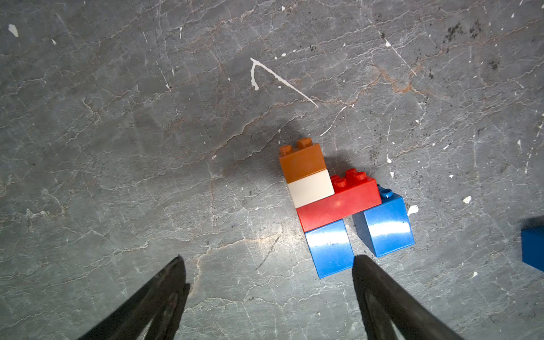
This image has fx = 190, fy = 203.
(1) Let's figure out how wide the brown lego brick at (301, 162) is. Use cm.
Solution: About 2.1 cm, judging by the image.
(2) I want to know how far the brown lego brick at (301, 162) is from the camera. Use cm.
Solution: Depth: 13.9 cm.
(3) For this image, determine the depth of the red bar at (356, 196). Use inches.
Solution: Approximately 5.6 in.
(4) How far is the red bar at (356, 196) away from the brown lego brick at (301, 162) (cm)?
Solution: Best guess: 4.8 cm.
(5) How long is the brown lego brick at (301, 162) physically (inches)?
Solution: Roughly 1.2 in at its longest.
